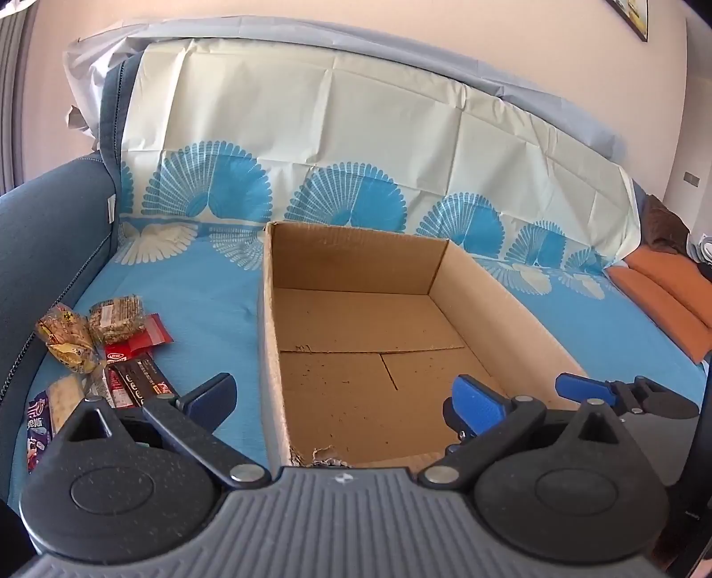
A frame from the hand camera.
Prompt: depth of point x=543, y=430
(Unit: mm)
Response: 75 mm

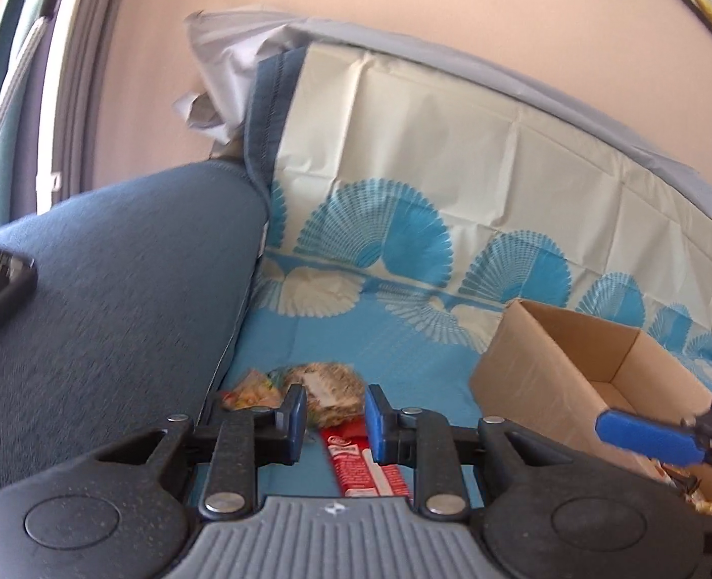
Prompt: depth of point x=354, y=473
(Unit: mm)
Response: 281 mm

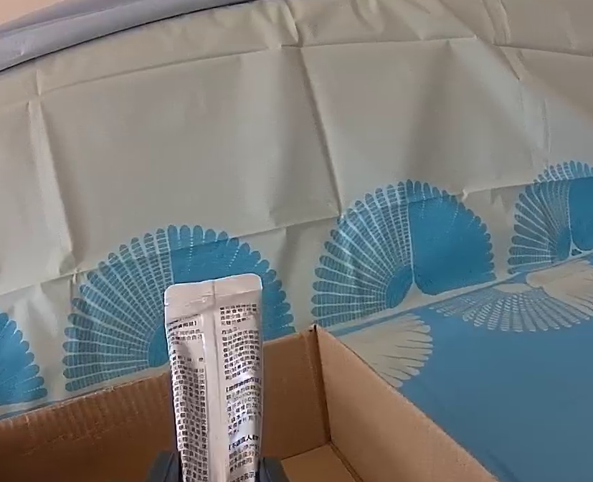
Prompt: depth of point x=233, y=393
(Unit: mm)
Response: 128 mm

